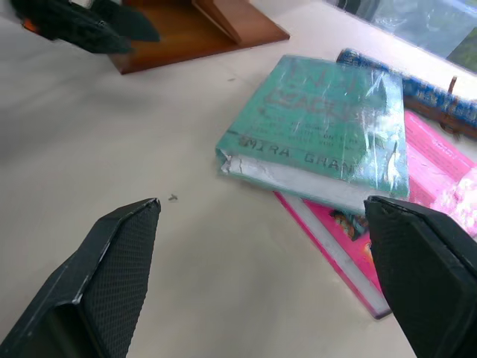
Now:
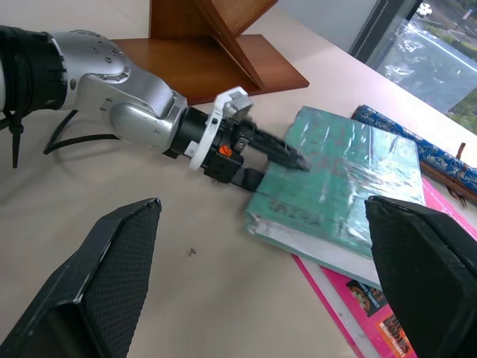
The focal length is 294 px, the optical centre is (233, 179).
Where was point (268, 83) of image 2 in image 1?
[246, 38]
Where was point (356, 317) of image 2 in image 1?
[341, 244]
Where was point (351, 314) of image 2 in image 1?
[336, 242]
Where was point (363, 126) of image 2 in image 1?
[344, 68]
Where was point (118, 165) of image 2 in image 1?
[94, 123]
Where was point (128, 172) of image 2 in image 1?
[105, 128]
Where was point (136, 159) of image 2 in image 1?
[112, 116]
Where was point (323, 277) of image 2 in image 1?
[307, 210]
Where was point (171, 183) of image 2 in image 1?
[149, 135]
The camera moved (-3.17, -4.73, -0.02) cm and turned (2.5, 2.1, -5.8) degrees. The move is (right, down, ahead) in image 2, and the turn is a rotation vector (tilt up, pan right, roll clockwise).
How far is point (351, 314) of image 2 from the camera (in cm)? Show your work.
Match in image 1: (336, 242)
Lens distortion: small
Corrected for the turn = (336, 242) rotated by (-2.5, -2.1, 5.8) degrees = (318, 264)
Parallax in y = 264 - 314 = -50 px
Pixels from centre = 264 - 179 = 85 px
Depth = (focal length · move down - pixels from centre · move ahead) / parallax = (294 · (-4.73) - 85 · (-0.02)) / (-50) = (-1390.62 - (-1.7)) / (-50) = -1388.92 / (-50) = 27.8 cm
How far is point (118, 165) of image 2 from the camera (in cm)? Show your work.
Match in image 1: (94, 123)
Lens distortion: small
Corrected for the turn = (94, 123) rotated by (-2.5, -2.1, 5.8) degrees = (88, 121)
Parallax in y = 121 - 165 = -44 px
Pixels from centre = 121 - 179 = -58 px
Depth = (focal length · move down - pixels from centre · move ahead) / parallax = (294 · (-4.73) - (-58) · (-0.02)) / (-44) = (-1390.62 - 1.16) / (-44) = -1391.78 / (-44) = 31.6 cm
